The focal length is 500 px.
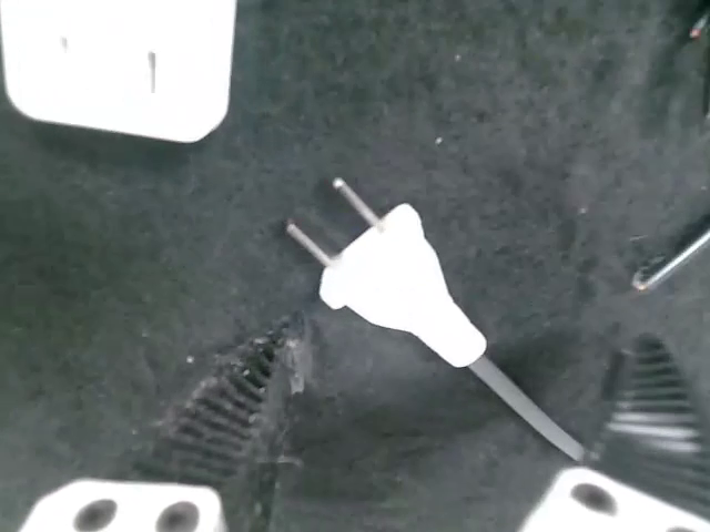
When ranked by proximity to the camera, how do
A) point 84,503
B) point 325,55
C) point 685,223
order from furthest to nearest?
point 685,223 → point 325,55 → point 84,503

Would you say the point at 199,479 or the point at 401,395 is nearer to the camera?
the point at 199,479

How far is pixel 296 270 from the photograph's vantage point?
109mm

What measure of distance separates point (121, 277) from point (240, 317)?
0.026 metres

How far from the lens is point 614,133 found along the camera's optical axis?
104 millimetres

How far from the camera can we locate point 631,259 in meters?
0.117

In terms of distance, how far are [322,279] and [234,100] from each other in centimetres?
4.1

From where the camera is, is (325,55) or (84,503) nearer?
(84,503)

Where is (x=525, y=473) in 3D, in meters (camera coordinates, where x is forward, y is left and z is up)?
(0.144, -0.050, -0.061)

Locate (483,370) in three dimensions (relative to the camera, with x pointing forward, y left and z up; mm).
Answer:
(127, -34, -28)

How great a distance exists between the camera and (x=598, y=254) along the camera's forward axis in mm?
116

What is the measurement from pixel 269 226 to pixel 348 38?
39mm

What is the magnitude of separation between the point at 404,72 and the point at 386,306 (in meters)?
0.048

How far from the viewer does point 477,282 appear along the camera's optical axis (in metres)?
0.116

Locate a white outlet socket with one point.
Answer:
[117, 61]

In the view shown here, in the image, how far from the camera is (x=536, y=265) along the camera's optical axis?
11.5 centimetres

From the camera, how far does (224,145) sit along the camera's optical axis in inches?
3.80

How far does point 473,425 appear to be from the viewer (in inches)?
5.28
